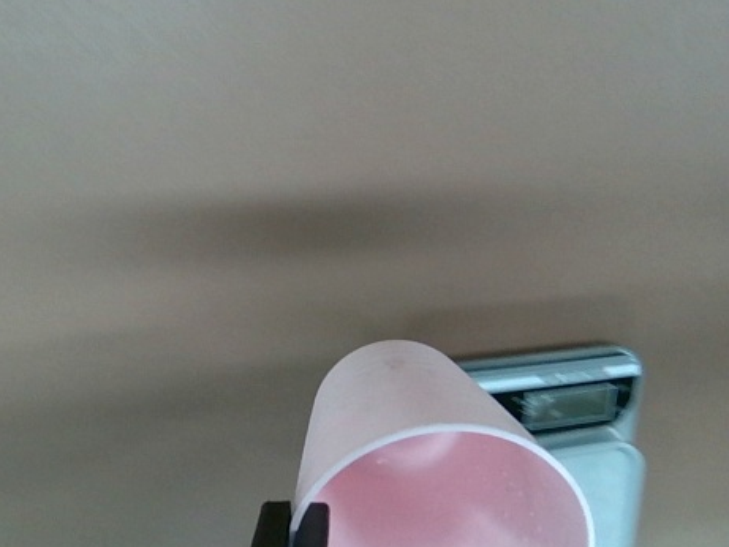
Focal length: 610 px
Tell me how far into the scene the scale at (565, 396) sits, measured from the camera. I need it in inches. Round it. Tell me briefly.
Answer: The estimated depth of the scale at (565, 396) from the camera is 14 in.
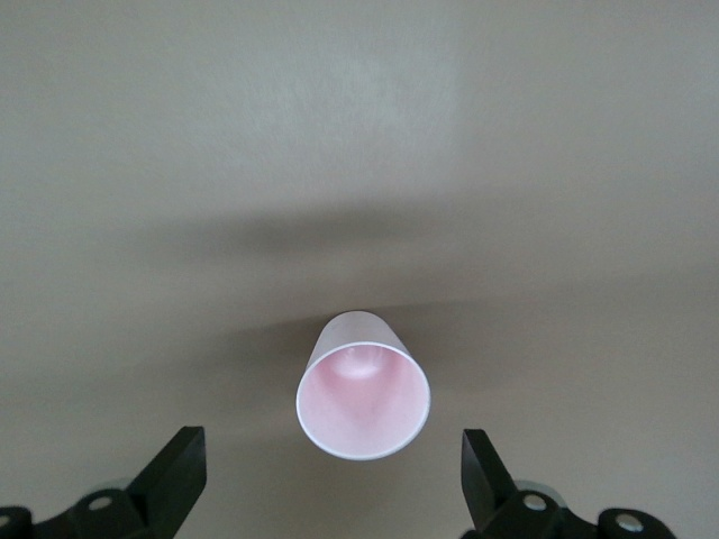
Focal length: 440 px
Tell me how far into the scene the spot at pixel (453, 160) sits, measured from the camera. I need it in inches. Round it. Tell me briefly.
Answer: The estimated depth of the spot at pixel (453, 160) from the camera is 12 in.
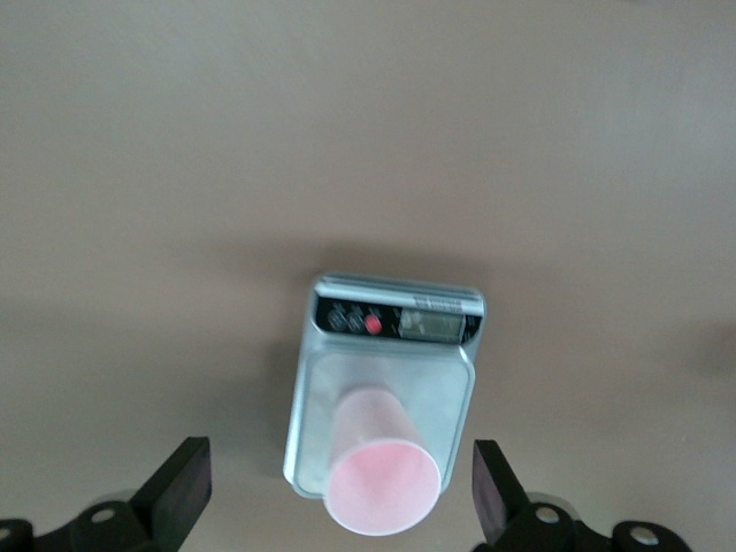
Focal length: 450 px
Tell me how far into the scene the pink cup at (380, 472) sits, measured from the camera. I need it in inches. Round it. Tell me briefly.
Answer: The estimated depth of the pink cup at (380, 472) from the camera is 11 in.
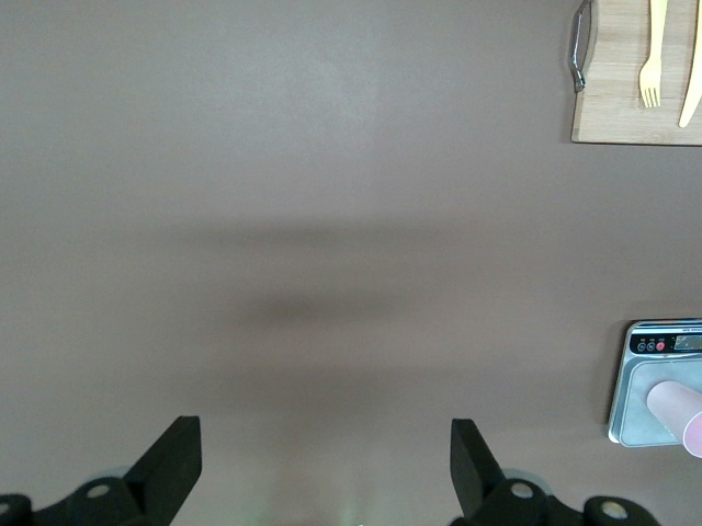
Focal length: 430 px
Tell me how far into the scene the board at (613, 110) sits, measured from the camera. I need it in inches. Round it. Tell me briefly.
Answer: The estimated depth of the board at (613, 110) from the camera is 21 in.
